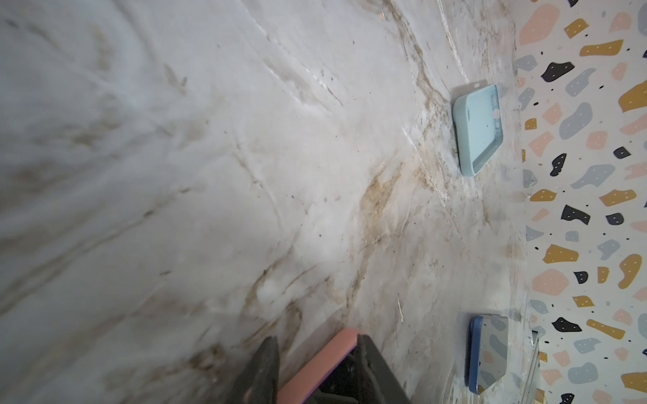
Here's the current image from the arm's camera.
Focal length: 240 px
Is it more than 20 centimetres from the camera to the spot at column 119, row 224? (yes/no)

no

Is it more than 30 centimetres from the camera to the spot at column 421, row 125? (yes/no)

no

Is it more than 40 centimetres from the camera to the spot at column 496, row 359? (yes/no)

no

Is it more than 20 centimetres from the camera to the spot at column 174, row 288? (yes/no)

no

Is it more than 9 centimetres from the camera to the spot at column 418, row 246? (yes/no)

yes

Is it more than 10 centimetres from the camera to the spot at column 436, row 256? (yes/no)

yes

